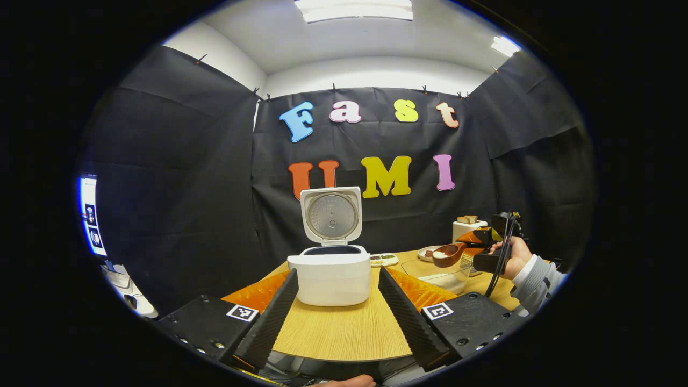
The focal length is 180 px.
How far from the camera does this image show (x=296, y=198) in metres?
1.010

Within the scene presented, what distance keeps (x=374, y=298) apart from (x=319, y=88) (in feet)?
4.830

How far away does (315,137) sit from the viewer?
1030 millimetres

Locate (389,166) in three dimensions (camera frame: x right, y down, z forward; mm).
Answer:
(291, -207, 1010)

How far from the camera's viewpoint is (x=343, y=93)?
3.416 ft

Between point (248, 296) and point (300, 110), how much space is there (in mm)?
1239

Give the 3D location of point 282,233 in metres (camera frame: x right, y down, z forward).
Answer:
(-0.371, 0.264, 1.001)

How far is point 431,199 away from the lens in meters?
0.980

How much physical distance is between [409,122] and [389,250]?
97.0cm

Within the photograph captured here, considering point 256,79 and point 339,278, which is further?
point 256,79

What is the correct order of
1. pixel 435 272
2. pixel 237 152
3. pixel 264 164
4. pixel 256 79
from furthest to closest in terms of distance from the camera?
1. pixel 256 79
2. pixel 264 164
3. pixel 237 152
4. pixel 435 272

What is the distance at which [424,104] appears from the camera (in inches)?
39.83

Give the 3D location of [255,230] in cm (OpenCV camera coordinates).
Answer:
(-54.3, 24.1, 95.0)

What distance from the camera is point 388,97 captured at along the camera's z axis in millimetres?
1031

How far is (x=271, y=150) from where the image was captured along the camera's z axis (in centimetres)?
101.7

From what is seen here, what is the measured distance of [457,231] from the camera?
2.394 ft

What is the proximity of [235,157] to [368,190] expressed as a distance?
0.830 meters

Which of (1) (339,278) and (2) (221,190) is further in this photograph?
(2) (221,190)

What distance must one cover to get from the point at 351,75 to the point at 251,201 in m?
1.632

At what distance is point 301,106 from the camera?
1.040 m

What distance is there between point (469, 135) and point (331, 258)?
1.301 meters

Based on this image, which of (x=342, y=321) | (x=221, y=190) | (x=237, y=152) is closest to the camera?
(x=342, y=321)

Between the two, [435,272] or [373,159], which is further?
[373,159]
